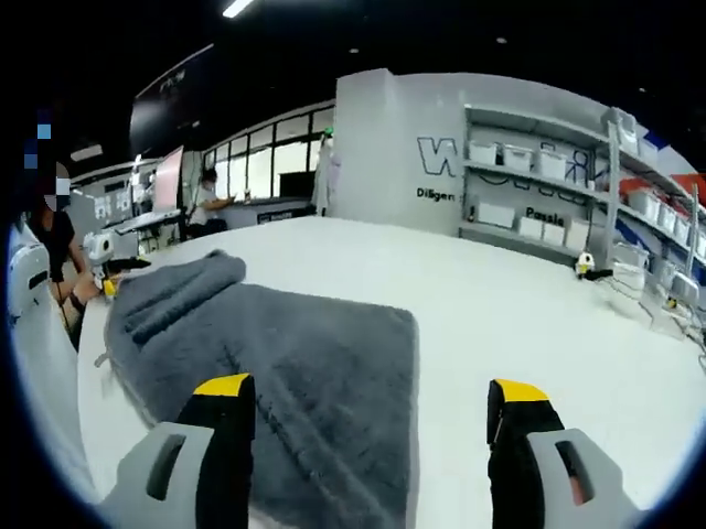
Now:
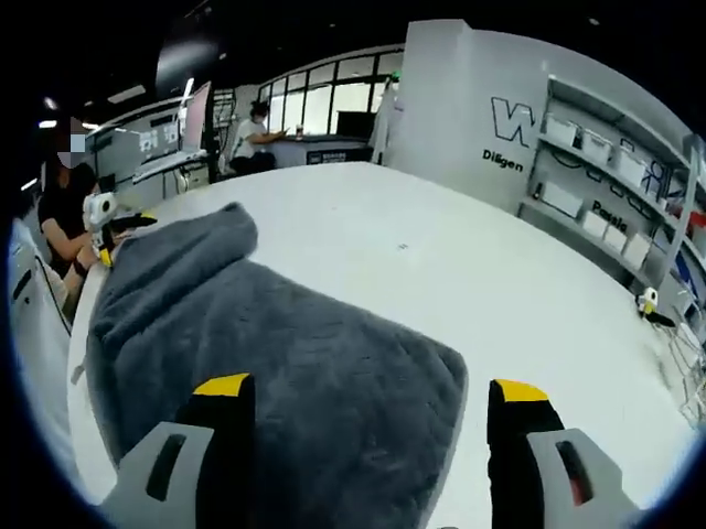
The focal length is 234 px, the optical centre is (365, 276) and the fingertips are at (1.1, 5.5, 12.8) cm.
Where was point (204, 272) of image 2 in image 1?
[211, 290]
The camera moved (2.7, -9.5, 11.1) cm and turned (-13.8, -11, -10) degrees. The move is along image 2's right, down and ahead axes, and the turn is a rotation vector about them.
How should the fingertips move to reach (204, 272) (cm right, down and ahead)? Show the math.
In image 1: (211, 290)
Lens distortion: large, but it has little effect on this depth
Without the rotation = (211, 290) rotated by (13.8, 11, 10) degrees = (270, 213)
Disparity in x = 270 - 204 = 66 px
Pixels from centre = 270 - 365 = -95 px
Depth = (focal length * move right - pixels from centre * move ahead) / disparity = (234 * 2.7 - (-95) * 11.1) / 66 = (631.8 - (-1054.5)) / 66 = 1686.3 / 66 = 25.6 cm
Right of the camera: about -21.2 cm
Down from the camera: about -0.6 cm
Offset = (right, down, depth) - fingertips = (-21.2, -0.6, 25.6) - (1.1, 5.5, 12.8) = (-22.3, -6.1, 12.8) cm
Would the fingertips close on that exact spot? no
